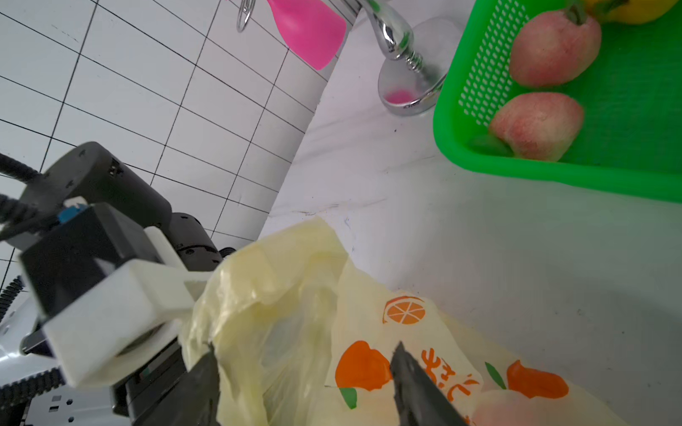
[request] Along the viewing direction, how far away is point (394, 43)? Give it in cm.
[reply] Approx. 41.4 cm.
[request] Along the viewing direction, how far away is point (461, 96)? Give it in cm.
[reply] Approx. 32.3 cm.
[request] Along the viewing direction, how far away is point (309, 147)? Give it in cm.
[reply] Approx. 64.9 cm.
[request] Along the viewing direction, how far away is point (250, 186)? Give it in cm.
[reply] Approx. 68.9 cm.
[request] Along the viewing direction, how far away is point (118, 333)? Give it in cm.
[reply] Approx. 7.3 cm.
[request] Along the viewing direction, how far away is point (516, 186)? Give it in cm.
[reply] Approx. 34.5 cm.
